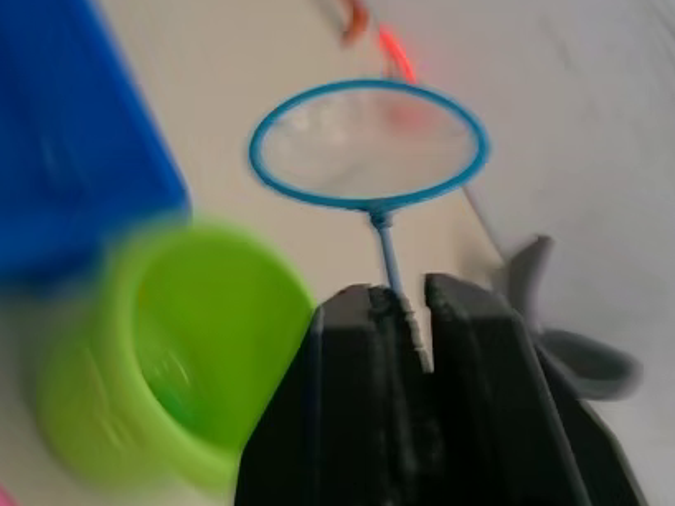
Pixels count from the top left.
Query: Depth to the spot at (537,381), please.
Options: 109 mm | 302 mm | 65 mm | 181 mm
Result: 65 mm
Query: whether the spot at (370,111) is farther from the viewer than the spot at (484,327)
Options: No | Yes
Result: Yes
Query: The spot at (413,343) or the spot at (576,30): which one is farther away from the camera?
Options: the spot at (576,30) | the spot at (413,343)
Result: the spot at (576,30)
